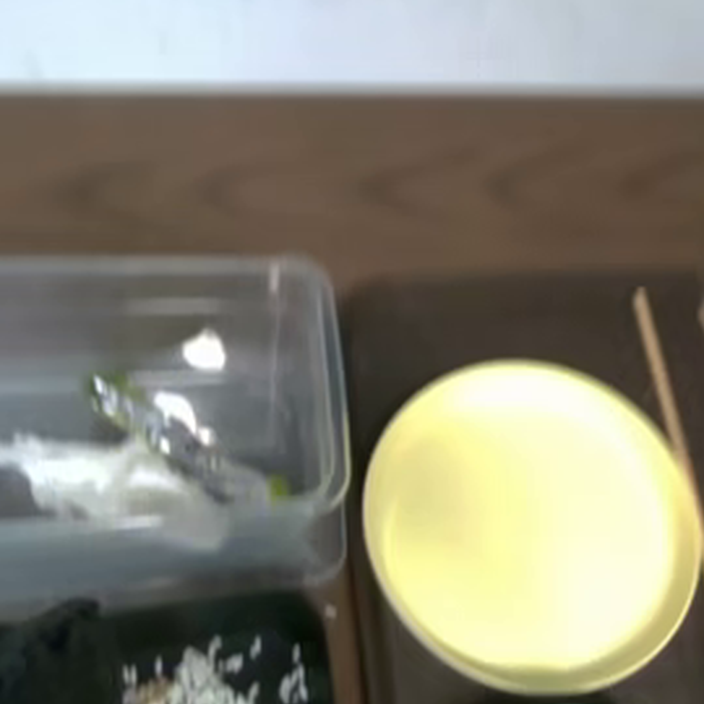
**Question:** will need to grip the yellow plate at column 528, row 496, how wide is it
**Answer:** 18.1 centimeters

